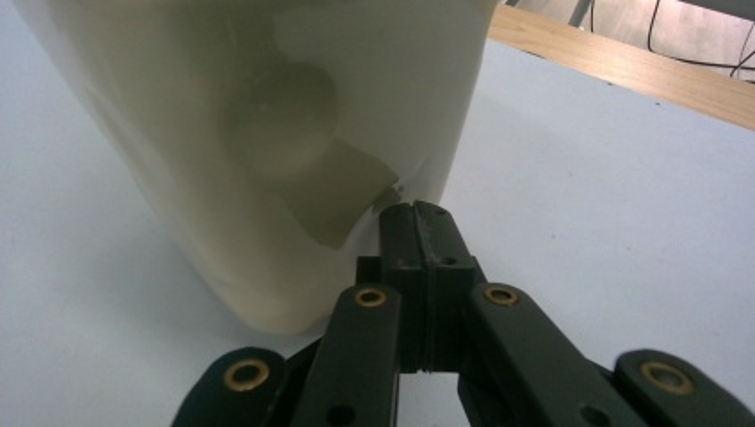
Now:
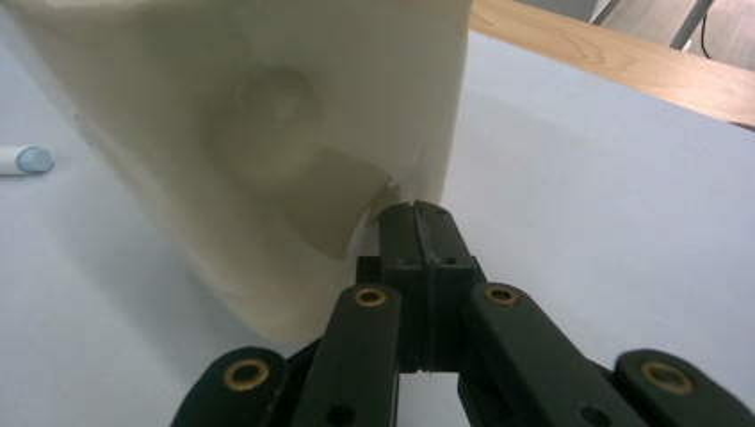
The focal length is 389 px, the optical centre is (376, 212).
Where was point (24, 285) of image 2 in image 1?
out of view
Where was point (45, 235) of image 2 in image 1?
out of view
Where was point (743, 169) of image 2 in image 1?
[496, 70]
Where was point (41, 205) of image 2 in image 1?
out of view
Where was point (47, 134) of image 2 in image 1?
out of view
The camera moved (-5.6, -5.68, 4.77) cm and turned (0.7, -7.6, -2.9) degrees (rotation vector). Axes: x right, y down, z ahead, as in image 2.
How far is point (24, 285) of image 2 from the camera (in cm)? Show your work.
In image 1: out of view, so can't triangulate
Estimated depth ≈ 13.9 cm
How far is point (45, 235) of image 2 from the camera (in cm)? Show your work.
In image 1: out of view, so can't triangulate
Estimated depth ≈ 15.2 cm
